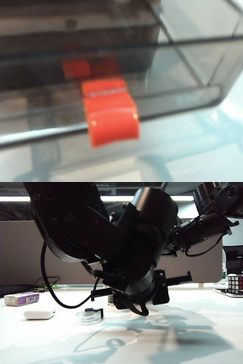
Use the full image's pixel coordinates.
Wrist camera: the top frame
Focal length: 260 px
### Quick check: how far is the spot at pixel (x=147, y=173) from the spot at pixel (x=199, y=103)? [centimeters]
About 6.6 cm.

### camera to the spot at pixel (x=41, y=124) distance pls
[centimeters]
About 9.3 cm.

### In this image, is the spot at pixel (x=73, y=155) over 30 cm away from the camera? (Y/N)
N.

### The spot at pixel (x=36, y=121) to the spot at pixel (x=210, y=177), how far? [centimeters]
About 11.7 cm.

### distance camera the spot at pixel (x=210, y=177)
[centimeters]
About 15.9 cm.

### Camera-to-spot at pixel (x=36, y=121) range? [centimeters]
About 9.3 cm.

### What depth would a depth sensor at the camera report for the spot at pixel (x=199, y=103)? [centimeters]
About 11.4 cm.

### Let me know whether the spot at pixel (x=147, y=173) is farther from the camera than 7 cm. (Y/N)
Y.

